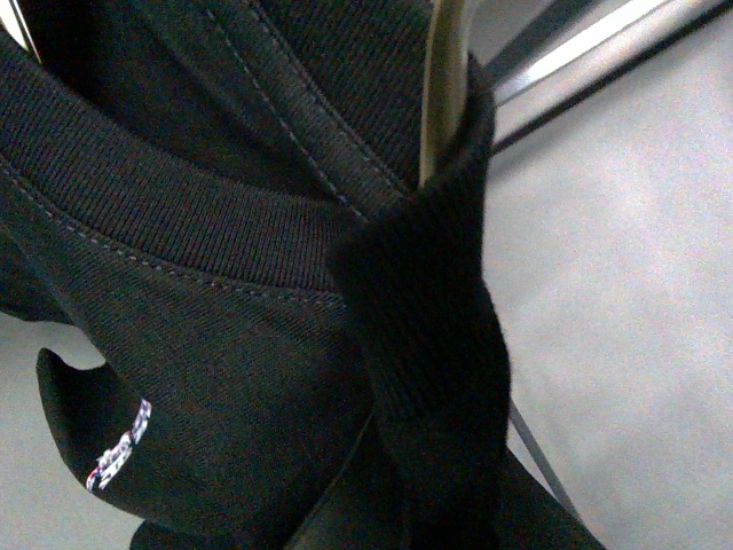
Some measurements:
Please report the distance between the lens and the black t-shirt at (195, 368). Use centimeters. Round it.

Its depth is about 10 centimeters.

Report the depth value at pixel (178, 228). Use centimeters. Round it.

Somewhere near 9 centimeters.

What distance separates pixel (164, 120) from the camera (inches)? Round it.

About 4 inches.

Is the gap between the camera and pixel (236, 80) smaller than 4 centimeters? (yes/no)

No.

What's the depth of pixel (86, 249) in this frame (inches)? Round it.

That's 4 inches.

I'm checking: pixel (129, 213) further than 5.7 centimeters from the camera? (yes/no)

Yes.

